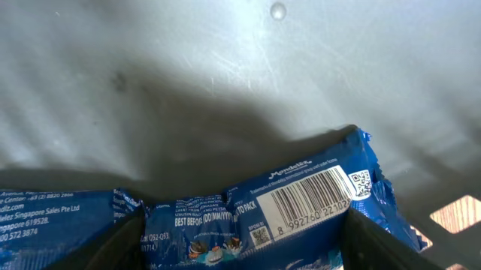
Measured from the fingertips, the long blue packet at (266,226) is 13 mm away.
